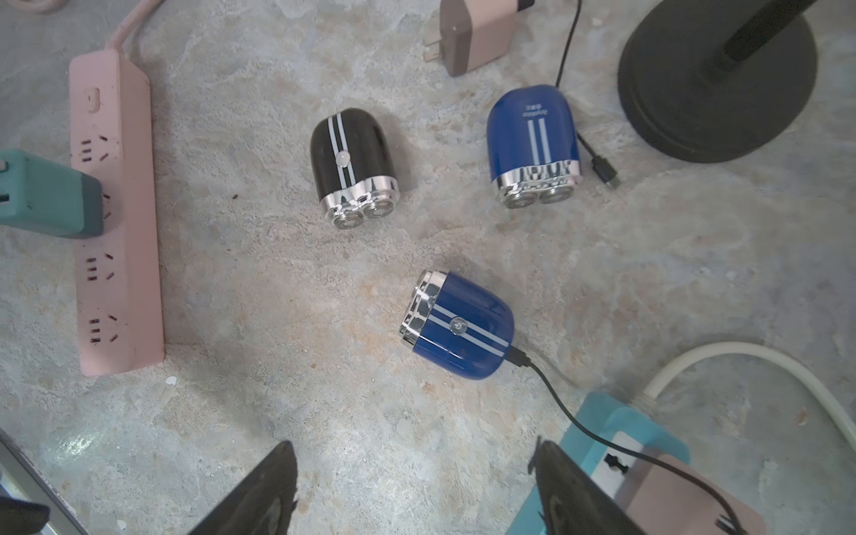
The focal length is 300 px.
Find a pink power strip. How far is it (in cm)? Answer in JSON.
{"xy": [117, 270], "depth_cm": 21.8}
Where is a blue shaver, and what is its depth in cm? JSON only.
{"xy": [456, 329], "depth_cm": 18.7}
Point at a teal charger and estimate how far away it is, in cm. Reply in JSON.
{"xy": [60, 208], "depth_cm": 19.7}
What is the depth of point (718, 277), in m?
0.204
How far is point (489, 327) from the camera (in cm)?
18.7
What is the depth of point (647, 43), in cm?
20.4
